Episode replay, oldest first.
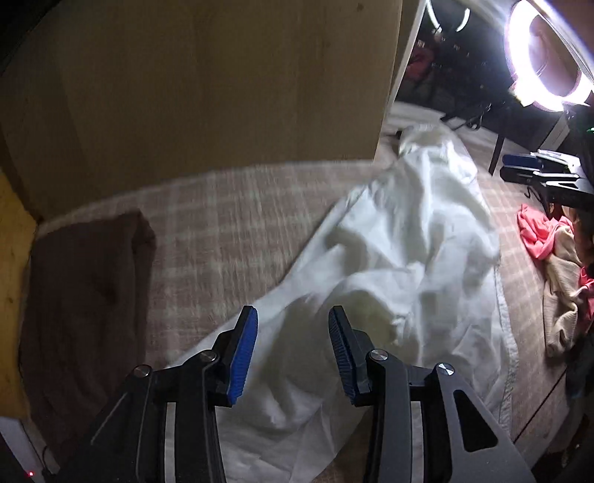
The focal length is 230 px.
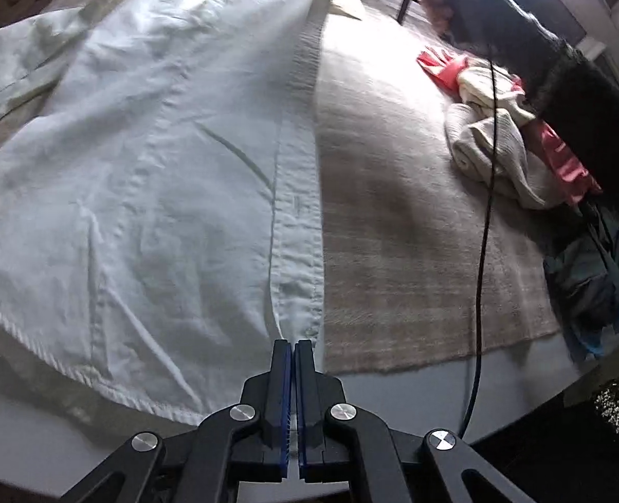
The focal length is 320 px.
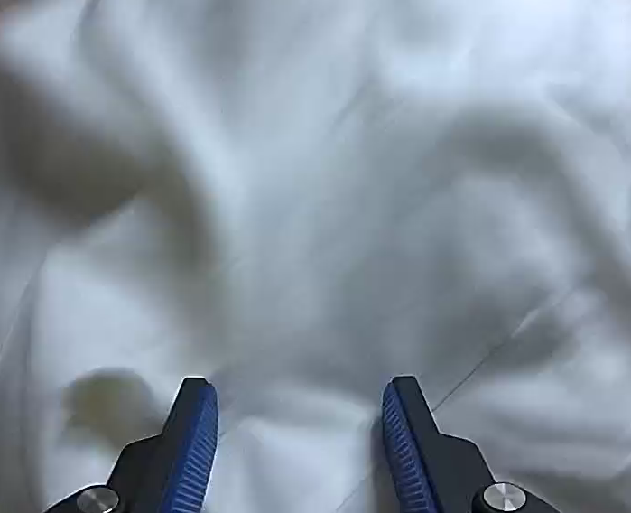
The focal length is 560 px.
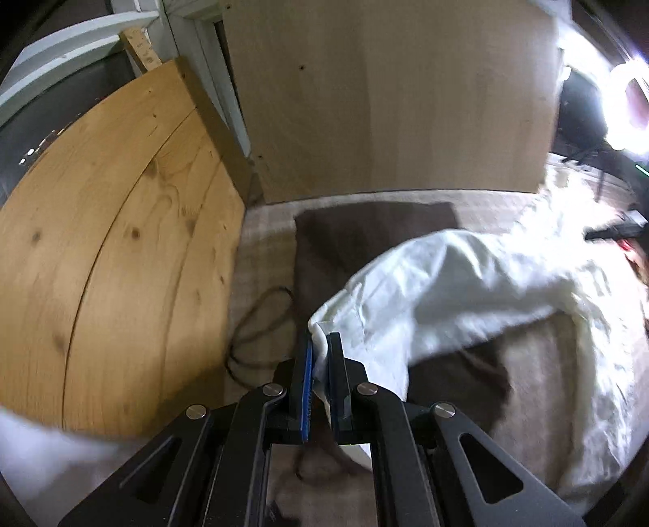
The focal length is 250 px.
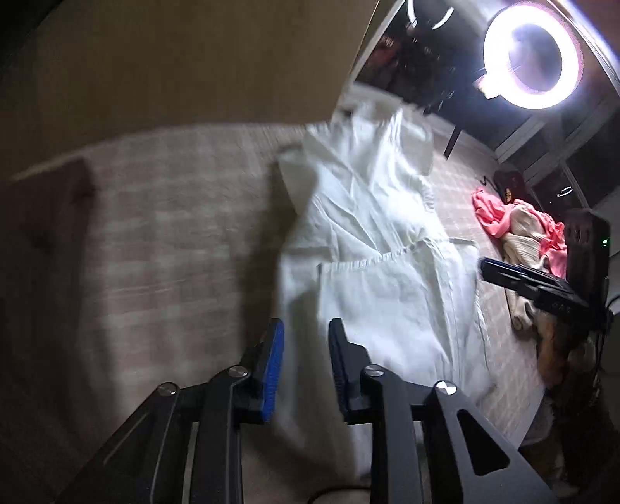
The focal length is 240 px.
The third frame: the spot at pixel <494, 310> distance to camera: 11.5 cm
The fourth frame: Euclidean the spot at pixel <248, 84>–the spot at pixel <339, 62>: 10.7 cm
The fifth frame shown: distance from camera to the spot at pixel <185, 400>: 6.4 cm
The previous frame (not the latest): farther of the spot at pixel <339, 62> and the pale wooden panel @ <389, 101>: The pale wooden panel @ <389, 101>
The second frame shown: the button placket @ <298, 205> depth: 22.7 cm
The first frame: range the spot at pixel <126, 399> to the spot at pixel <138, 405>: 0.5 cm
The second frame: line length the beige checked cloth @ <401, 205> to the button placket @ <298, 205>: 11.5 cm
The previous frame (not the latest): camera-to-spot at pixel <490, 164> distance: 30.8 cm
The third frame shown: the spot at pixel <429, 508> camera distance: 7.7 cm
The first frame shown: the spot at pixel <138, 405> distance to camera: 4.7 cm
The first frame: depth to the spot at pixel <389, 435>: 4.2 cm
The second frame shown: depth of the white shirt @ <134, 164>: 19.0 cm
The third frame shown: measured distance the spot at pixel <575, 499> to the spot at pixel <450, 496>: 4.8 cm
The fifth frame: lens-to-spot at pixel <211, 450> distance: 4.2 cm
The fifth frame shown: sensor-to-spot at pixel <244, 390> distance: 7.4 cm
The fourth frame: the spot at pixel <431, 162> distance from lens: 31.4 cm
